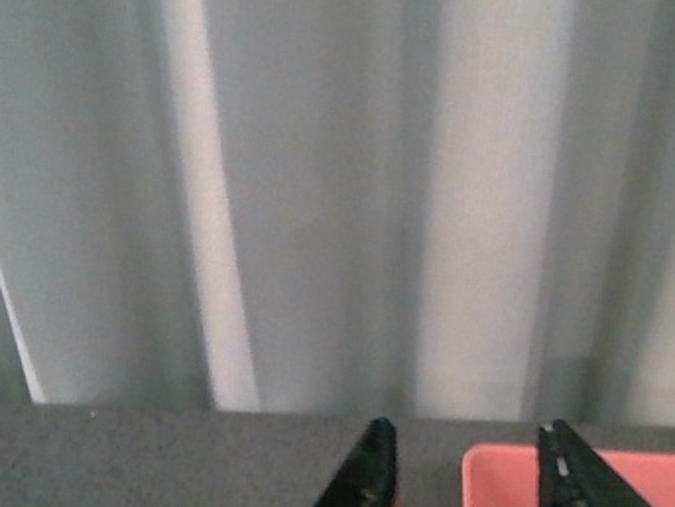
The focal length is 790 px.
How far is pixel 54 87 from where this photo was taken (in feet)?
1.650

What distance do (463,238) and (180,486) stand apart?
26.0 cm

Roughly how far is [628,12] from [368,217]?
0.217 meters

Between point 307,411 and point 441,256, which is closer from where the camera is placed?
point 441,256

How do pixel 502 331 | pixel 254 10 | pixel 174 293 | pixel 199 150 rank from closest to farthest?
pixel 254 10 < pixel 199 150 < pixel 502 331 < pixel 174 293

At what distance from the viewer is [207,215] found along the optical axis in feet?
1.719

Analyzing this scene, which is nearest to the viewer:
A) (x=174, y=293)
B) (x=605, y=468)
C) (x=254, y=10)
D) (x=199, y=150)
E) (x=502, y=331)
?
(x=605, y=468)

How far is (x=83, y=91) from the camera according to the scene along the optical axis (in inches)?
20.26

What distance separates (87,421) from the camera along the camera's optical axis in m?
0.606

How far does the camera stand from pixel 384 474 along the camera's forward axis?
86 millimetres

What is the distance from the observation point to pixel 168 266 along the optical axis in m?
0.609

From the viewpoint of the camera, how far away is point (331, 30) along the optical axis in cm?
47.5

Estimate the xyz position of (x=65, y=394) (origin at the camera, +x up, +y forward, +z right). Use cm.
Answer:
(-11.0, 62.4, -21.2)

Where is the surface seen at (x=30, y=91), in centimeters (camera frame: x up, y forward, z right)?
(10.0, 49.6, -18.9)

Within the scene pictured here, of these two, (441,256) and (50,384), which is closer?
(441,256)

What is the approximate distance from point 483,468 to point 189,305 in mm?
273

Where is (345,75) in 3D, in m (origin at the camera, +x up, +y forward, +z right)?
(0.112, 0.495, 0.006)

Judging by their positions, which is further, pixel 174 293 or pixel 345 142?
pixel 174 293

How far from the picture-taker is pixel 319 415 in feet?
2.003

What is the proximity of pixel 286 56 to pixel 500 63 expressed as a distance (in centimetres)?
12.6

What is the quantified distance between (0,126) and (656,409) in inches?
20.12

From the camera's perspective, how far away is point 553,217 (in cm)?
50.3

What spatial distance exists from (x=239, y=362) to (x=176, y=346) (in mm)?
90
